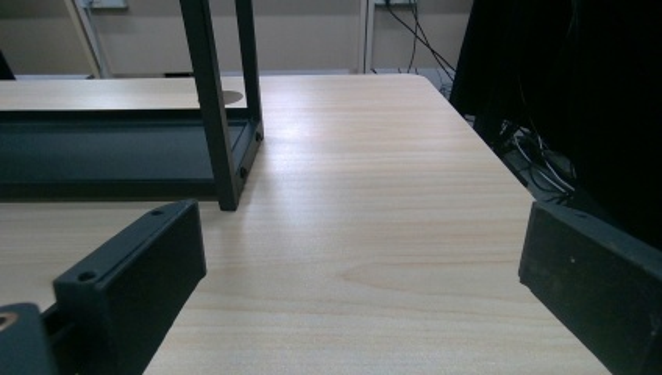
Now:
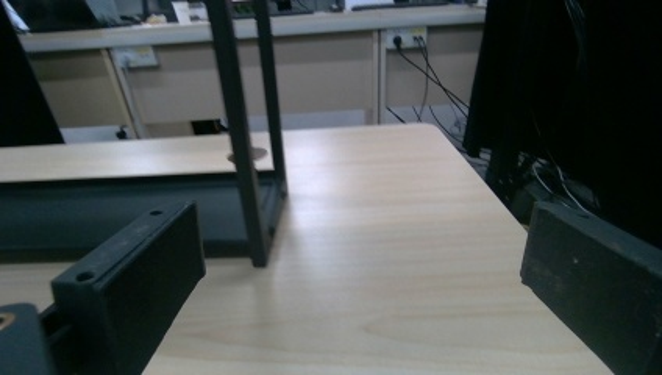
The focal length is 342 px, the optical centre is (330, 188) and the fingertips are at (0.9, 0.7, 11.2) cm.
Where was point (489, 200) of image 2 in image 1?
[480, 150]
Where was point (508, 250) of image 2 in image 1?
[500, 199]
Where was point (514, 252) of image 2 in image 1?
[507, 201]
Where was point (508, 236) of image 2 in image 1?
[500, 185]
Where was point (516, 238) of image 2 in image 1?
[509, 187]
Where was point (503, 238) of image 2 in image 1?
[495, 187]
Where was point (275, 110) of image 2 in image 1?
[253, 53]
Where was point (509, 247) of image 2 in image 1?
[502, 196]
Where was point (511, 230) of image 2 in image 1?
[503, 180]
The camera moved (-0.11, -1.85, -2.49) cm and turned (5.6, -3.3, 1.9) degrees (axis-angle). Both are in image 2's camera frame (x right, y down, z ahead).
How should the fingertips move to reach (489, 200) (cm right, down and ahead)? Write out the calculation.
Match in image 1: (480, 150)
Lens distortion: small
Corrected for the turn = (480, 150) rotated by (-5.6, 3.3, -1.9) degrees = (502, 178)
Parallax in y = 178 - 200 = -22 px
Pixels from centre = 178 - 188 = -10 px
Depth = (focal length * move down - pixels from centre * move ahead) / parallax = (342 * (-1.85) - (-10) * (-2.49)) / (-22) = (-632.7 - 24.9) / (-22) = -657.6 / (-22) = 29.9 cm
Right of the camera = (x - centre x) * depth / focal length = (489 - 330) * 29.9 / 342 = 13.9 cm
Down from the camera = (y - centre y) * depth / focal length = (200 - 188) * 29.9 / 342 = 1.0 cm
Offset = (right, down, depth) - fingertips = (13.9, 1.0, 29.9) - (0.9, 0.7, 11.2) = (13.0, 0.3, 18.7) cm
Between the fingers? no
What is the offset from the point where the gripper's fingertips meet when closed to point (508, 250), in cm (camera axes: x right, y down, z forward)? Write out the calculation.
Match in image 1: (500, 199)
Lens distortion: small
Corrected for the turn = (500, 199) rotated by (-5.6, 3.3, -1.9) degrees = (528, 227)
Parallax in y = 227 - 250 = -23 px
Pixels from centre = 227 - 188 = 39 px
Depth = (focal length * move down - pixels from centre * move ahead) / parallax = (342 * (-1.85) - 39 * (-2.49)) / (-23) = (-632.7 - (-97.11)) / (-23) = -535.59 / (-23) = 23.3 cm
Right of the camera = (x - centre x) * depth / focal length = (508 - 330) * 23.3 / 342 = 12.1 cm
Down from the camera = (y - centre y) * depth / focal length = (250 - 188) * 23.3 / 342 = 4.2 cm
Offset = (right, down, depth) - fingertips = (12.1, 4.2, 23.3) - (0.9, 0.7, 11.2) = (11.2, 3.5, 12.1) cm
Between the fingers? no
